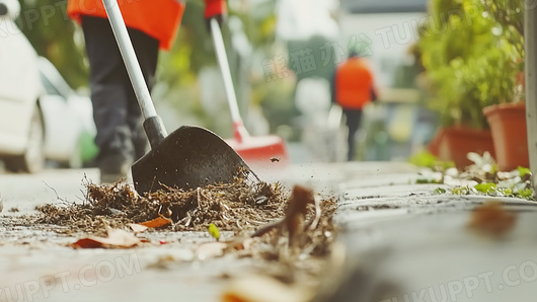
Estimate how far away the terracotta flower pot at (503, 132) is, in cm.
420.7
